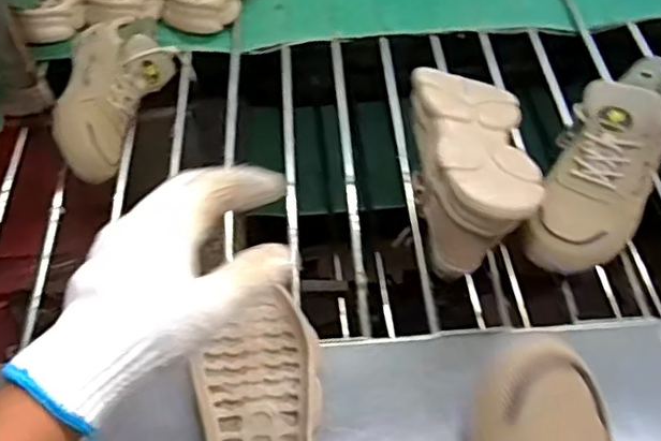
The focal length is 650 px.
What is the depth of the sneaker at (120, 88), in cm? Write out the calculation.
Edges: (154, 21), (69, 169)
True size across the view ~ 21.9 cm
Apparent size = sqrt((154 - 69)**2 + (169 - 21)**2) = 171 px
Depth = focal length * true size / apparent size = 650 * 21.9 / 171 = 83.2 cm
